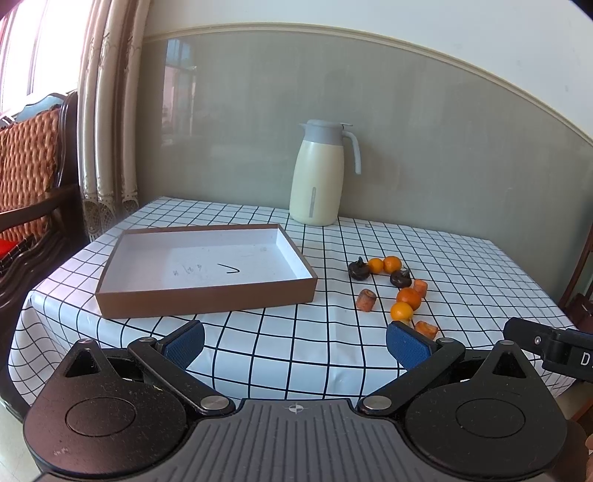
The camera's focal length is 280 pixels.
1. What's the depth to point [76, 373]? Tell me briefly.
Depth: 6.4 centimeters.
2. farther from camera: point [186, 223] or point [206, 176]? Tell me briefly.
Point [206, 176].
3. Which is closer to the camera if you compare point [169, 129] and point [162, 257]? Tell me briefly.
Point [162, 257], by the look of it.
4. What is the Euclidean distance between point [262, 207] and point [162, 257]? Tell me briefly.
approx 38.2 centimeters
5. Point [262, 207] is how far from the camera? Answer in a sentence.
The depth is 80.5 centimeters.
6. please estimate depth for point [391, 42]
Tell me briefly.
Roughly 58.4 centimeters.
